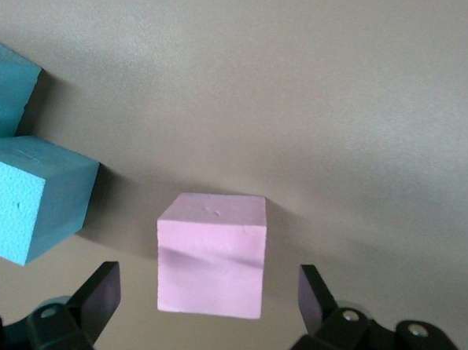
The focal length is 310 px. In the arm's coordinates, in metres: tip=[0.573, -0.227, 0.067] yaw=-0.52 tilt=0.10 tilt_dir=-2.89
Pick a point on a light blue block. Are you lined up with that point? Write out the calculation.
Light blue block: pixel (31, 201)
Spot straight below the gripper: (212, 268)
Gap right in the picture ≈ -0.105 m
Gap up in the picture ≈ 0.041 m
Picture right, in the arm's axes = (cos(yaw), sin(yaw)) = (cos(-0.52), sin(-0.52)) = (0.868, -0.497)
Picture up, in the arm's axes = (-sin(yaw), cos(yaw)) = (0.497, 0.868)
Move = gap right × picture right + gap up × picture up = -0.105 × (0.868, -0.497) + 0.041 × (0.497, 0.868) = (-0.071, 0.088) m
New position = tip + move = (0.573, -0.227) + (-0.071, 0.088) = (0.502, -0.139) m
Distance to move = √((-0.071)² + 0.088²) = 0.113 m
Lined up (within 0.02 m)? 0.113 ≥ 0.02, so no
